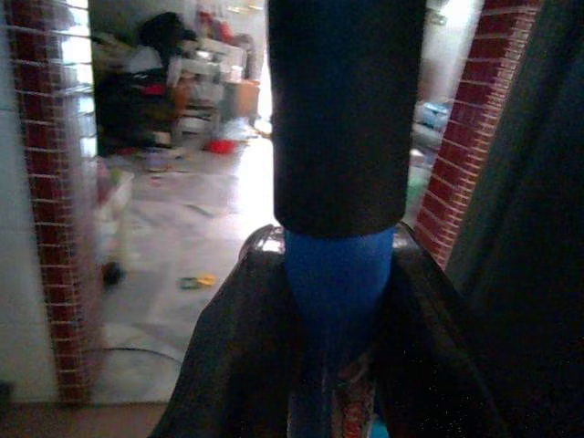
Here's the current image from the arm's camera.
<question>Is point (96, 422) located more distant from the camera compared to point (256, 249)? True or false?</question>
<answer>true</answer>
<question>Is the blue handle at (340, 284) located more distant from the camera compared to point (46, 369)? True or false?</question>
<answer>false</answer>
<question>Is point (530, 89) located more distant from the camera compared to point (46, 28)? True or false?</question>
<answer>true</answer>
